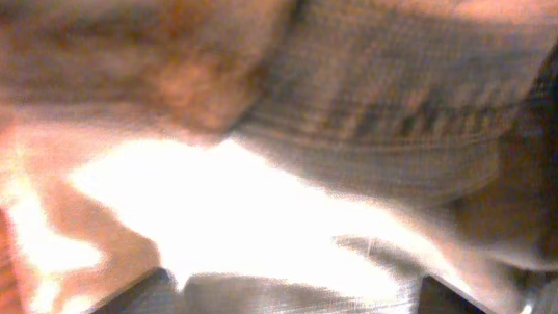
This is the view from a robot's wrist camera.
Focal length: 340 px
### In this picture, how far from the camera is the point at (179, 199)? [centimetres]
12.1 centimetres.

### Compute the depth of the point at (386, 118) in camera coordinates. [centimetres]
13.2 centimetres.

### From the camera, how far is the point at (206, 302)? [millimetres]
141 millimetres.

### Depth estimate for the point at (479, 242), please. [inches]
6.6 inches.

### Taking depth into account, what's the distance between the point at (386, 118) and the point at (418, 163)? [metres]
0.027 metres.

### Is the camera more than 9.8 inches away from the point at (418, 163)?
Nope.

